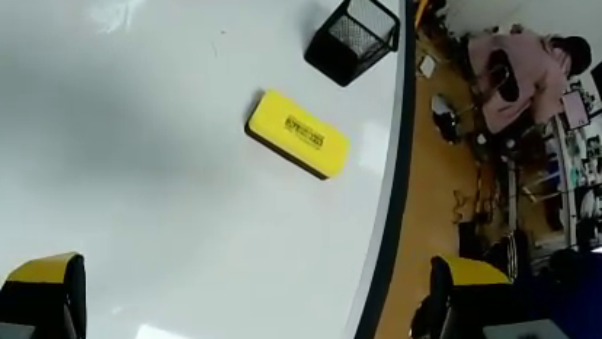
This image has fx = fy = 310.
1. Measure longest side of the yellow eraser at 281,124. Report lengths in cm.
11.0 cm
